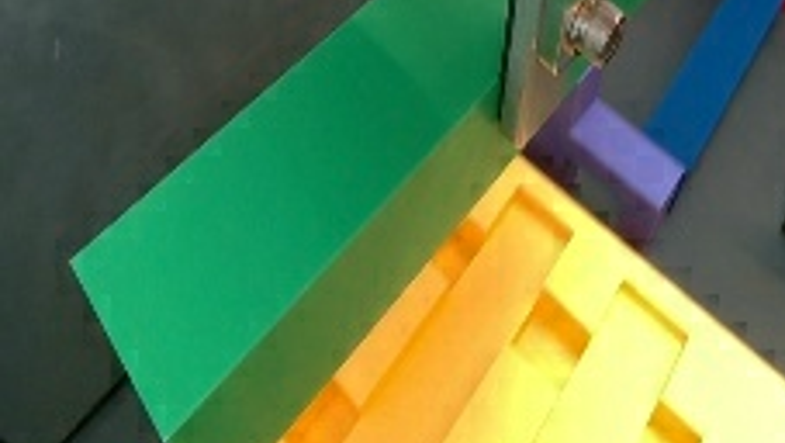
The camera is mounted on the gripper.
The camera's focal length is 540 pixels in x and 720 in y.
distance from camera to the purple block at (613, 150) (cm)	32.6
